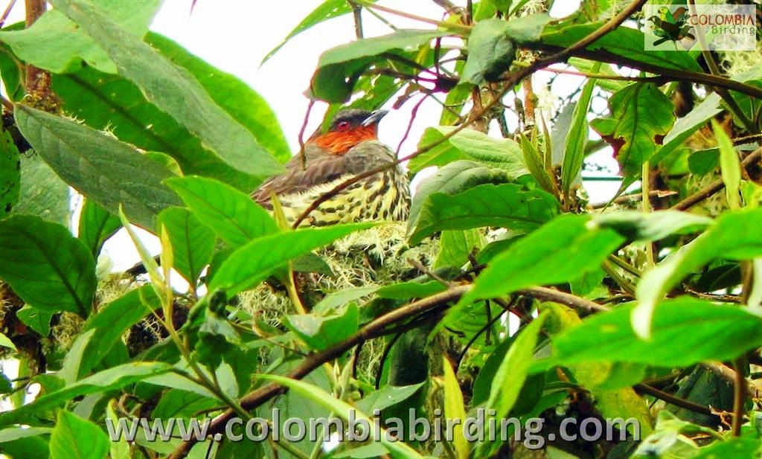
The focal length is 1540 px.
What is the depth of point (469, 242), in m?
0.750
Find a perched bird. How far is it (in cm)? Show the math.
Location: (337, 168)
Opposite edges: (254, 198), (393, 161)
Span in pixels = sqrt((393 - 254)^2 + (198 - 161)^2) = 144 px
Real span ≈ 11.5 cm
Distance = focal length * real span / span in pixels = 1540 * 11.5 / 144 = 123.0 cm
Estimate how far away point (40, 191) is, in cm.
73.0
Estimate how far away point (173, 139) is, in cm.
76.9
